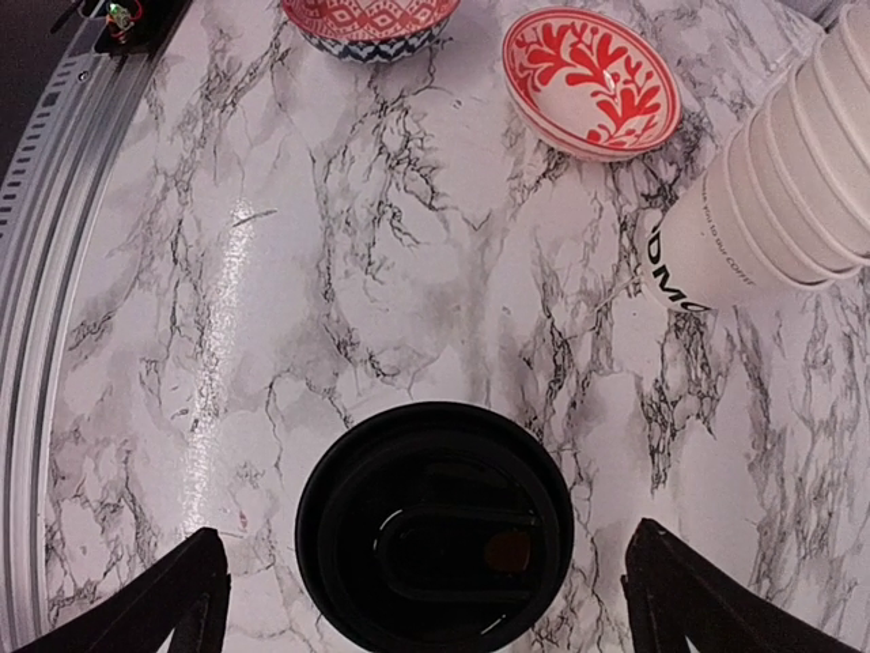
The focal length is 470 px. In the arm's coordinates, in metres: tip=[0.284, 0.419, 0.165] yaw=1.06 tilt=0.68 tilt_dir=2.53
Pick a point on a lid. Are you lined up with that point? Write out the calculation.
Lid: at (435, 531)
Going straight down, the gripper lands at: (419, 530)
Gap right in the picture ≈ 0.005 m
Gap up in the picture ≈ -0.001 m
Picture right, in the arm's axes = (cos(yaw), sin(yaw)) = (cos(1.06), sin(1.06)) = (0.489, 0.872)
Picture up, in the arm's axes = (-sin(yaw), cos(yaw)) = (-0.872, 0.489)
Move = gap right × picture right + gap up × picture up = 0.005 × (0.489, 0.872) + (-0.001) × (-0.872, 0.489) = (0.003, 0.004) m
Goal = tip + move = (0.284, 0.419) + (0.003, 0.004) = (0.287, 0.423) m
Length of the move = √(0.003² + 0.004²) = 0.005 m
Lined up (within 0.02 m)? 0.005 < 0.02, so yes
